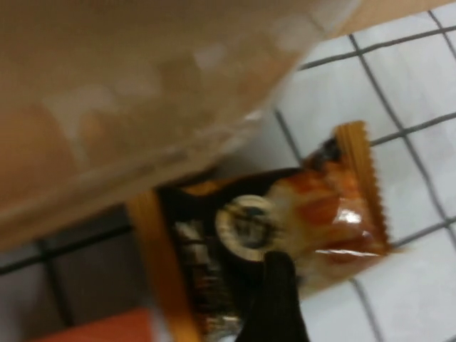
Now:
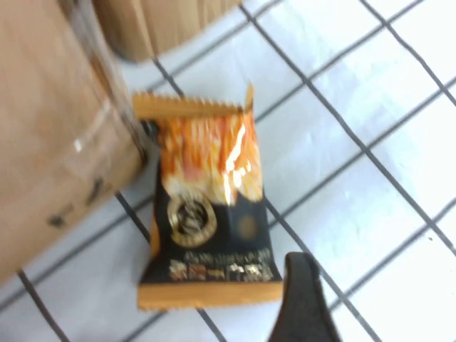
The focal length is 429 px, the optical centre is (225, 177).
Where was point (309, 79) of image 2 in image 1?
[406, 132]
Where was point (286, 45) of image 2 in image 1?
[393, 89]
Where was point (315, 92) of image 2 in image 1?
[410, 147]
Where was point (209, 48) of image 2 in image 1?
[316, 62]
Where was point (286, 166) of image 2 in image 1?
hidden
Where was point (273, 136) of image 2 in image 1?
hidden
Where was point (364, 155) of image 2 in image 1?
[443, 229]
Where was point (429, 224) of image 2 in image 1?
out of view
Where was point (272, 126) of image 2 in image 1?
hidden
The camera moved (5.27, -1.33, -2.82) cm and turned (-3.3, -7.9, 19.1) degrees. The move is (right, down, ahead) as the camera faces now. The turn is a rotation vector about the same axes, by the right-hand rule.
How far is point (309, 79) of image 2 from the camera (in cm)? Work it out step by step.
Same point in image 1: (406, 132)
Lens distortion: small
Corrected for the turn = (406, 132) rotated by (3.3, 7.9, -19.1) degrees = (450, 31)
Disparity in x = 450 - 309 = 141 px
Pixels from centre = 450 - 225 = 225 px
Depth = (focal length * move right - pixels from centre * move ahead) / disparity = (429 * 5.27 - 225 * (-2.82)) / 141 = (2260.83 - (-634.5)) / 141 = 2895.33 / 141 = 20.5 cm
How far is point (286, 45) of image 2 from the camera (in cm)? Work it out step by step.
Same point in image 1: (393, 89)
Lens distortion: small
Corrected for the turn = (393, 89) rotated by (3.3, 7.9, -19.1) degrees = (422, -8)
Disparity in x = 422 - 286 = 136 px
Pixels from centre = 422 - 225 = 197 px
Depth = (focal length * move right - pixels from centre * move ahead) / disparity = (429 * 5.27 - 197 * (-2.82)) / 136 = (2260.83 - (-555.54)) / 136 = 2816.37 / 136 = 20.7 cm
